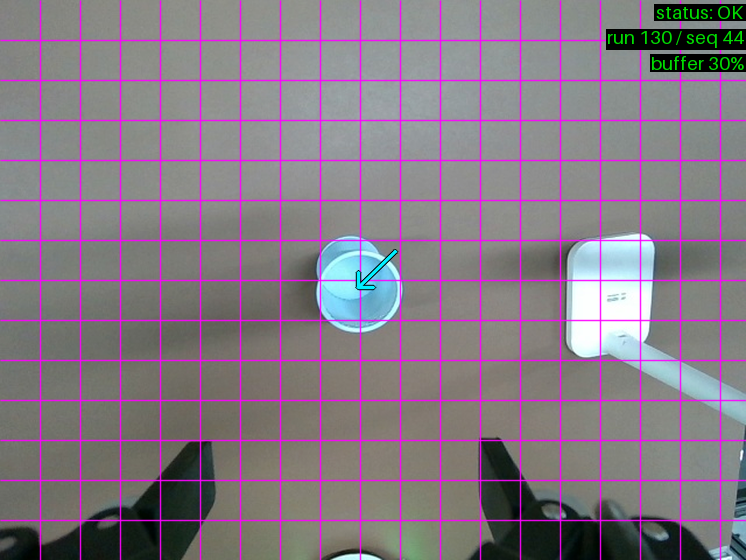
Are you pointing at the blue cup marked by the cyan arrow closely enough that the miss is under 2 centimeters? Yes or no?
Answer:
Yes.
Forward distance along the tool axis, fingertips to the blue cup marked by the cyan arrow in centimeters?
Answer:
40.1
